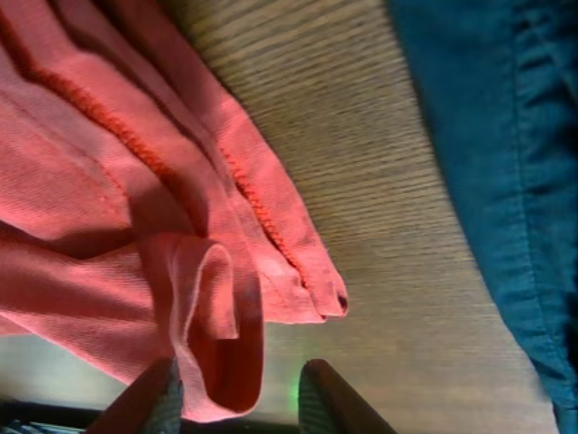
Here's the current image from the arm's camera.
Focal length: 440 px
- alignment offset from the gripper axis to the dark navy garment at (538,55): 5.6 cm right, then 6.6 cm up
- the dark navy garment forward separation from the gripper tips along the gripper's pointing direction: 1.4 cm
